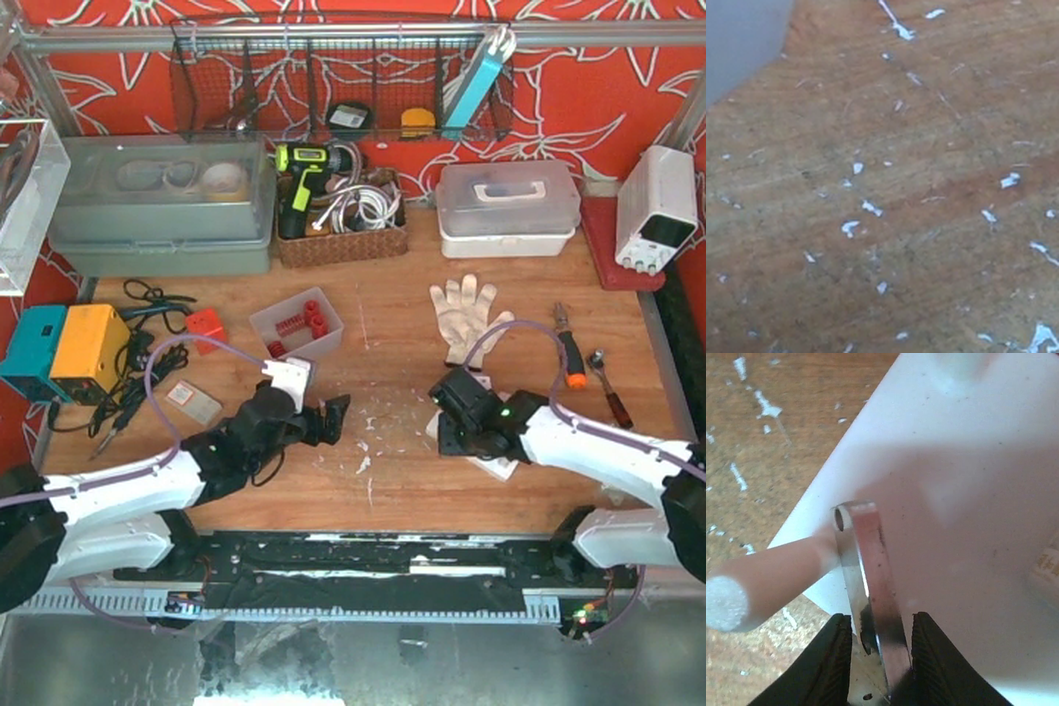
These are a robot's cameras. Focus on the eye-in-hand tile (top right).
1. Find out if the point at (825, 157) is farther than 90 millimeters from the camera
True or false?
true
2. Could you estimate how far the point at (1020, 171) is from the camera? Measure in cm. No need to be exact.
~24 centimeters
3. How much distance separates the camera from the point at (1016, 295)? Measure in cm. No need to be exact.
~21 centimeters
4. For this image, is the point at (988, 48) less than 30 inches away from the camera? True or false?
true
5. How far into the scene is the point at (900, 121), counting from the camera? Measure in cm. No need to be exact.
~24 centimeters
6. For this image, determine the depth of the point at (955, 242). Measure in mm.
~218 millimeters
